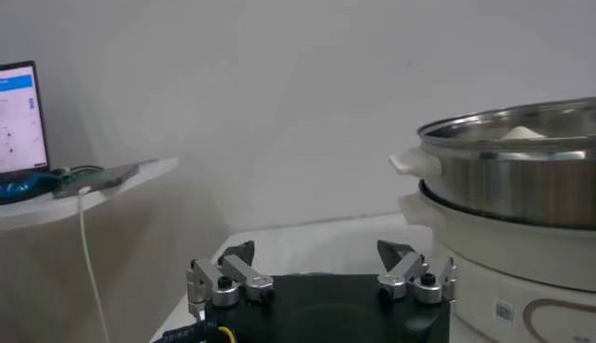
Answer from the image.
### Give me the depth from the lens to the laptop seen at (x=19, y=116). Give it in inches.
About 26.3 inches from the camera.

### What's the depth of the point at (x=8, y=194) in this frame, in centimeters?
It's about 42.3 centimeters away.

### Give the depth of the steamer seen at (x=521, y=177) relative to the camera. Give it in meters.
The camera is 0.250 meters from the steamer seen at (x=521, y=177).

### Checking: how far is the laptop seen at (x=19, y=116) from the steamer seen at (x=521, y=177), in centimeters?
I'd say 90.8 centimeters.

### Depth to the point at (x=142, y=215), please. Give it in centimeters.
79.4 centimeters.

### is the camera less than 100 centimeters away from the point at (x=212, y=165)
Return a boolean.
true

